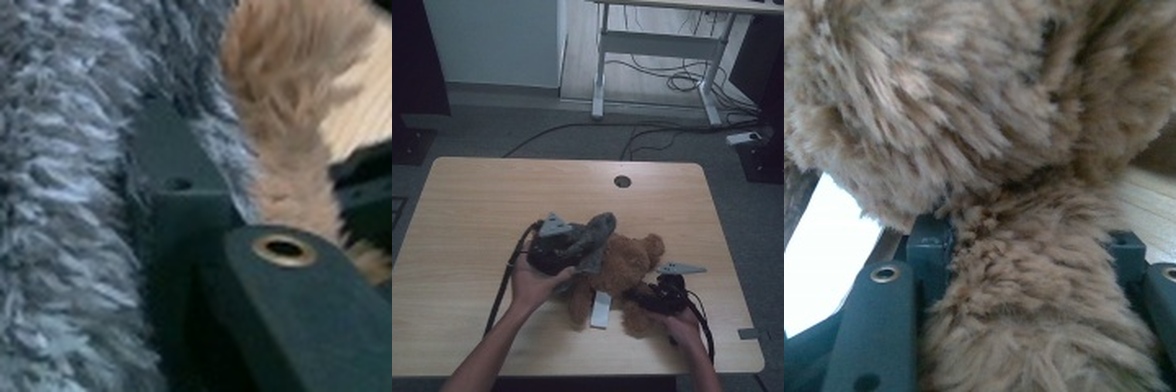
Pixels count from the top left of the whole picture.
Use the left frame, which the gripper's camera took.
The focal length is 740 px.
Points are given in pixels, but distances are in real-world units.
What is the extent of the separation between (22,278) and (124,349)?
1.3cm

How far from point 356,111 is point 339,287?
32.8cm

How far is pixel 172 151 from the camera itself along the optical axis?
0.300ft

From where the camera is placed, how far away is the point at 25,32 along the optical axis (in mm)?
95

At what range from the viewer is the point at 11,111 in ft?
0.30

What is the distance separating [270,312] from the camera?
71 mm

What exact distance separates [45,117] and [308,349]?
0.04 m

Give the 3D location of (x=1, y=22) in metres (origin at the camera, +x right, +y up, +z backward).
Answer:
(-0.026, 0.023, -0.096)

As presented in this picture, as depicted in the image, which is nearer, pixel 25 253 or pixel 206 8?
pixel 25 253

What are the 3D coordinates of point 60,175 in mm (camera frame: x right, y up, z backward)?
(-16, 2, -87)

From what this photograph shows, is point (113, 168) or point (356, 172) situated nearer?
point (113, 168)

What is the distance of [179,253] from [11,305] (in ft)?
0.06

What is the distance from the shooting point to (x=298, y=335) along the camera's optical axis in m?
0.07

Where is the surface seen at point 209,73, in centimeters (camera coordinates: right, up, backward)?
(0.2, 1.8, -11.3)

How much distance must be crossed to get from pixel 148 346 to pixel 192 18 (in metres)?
0.05

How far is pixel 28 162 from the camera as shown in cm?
8.7

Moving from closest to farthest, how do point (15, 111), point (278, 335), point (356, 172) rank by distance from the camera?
point (278, 335) → point (15, 111) → point (356, 172)

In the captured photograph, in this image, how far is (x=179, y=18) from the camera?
0.11 metres

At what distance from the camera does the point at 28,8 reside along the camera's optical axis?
9.6cm

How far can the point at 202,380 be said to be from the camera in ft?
0.28

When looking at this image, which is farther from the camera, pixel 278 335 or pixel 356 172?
pixel 356 172

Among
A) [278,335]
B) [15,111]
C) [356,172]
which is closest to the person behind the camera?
[278,335]
